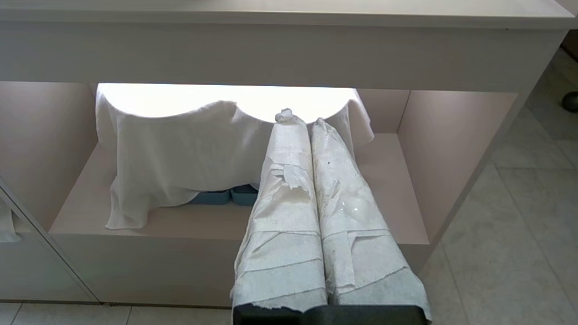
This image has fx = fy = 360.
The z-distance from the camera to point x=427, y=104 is 78.9 cm.
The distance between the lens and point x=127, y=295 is 98.7 cm.
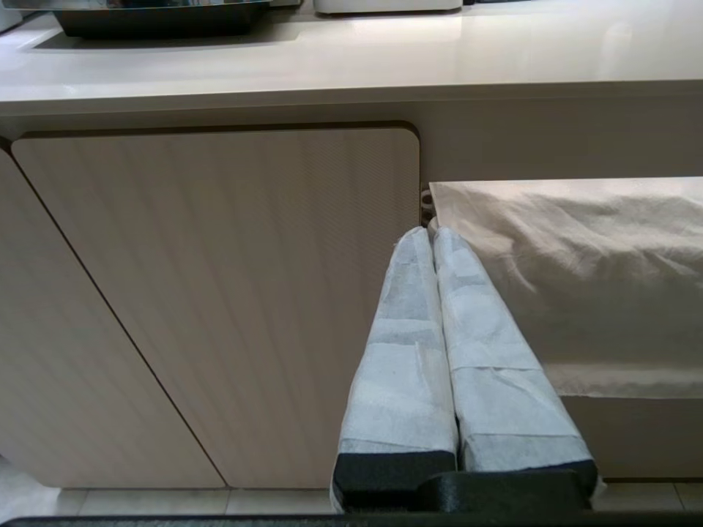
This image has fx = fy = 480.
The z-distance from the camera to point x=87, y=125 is 48.5 cm.
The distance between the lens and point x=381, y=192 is 48.9 cm.
